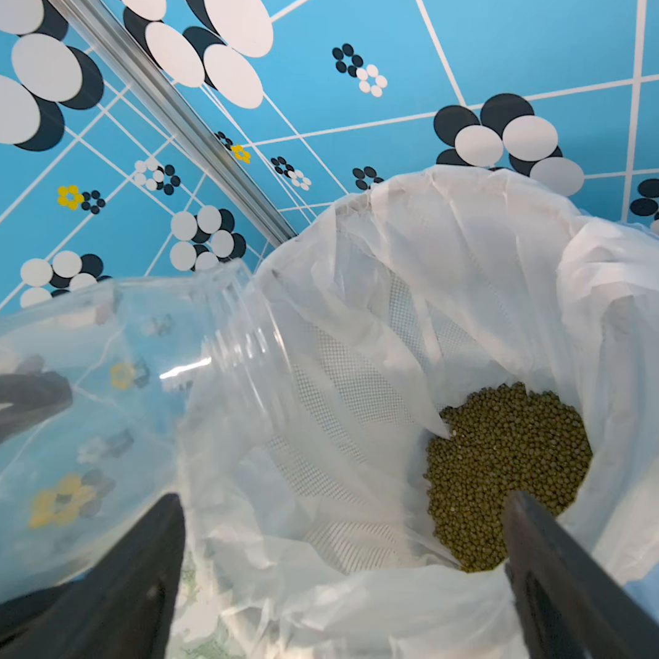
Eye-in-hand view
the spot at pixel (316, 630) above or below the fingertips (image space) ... Below.
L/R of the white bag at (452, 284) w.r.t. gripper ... Right.
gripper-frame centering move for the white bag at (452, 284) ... 3.3 inches right, then 1.9 inches down.
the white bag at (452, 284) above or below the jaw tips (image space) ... Above.
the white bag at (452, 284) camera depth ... 11.9 inches.
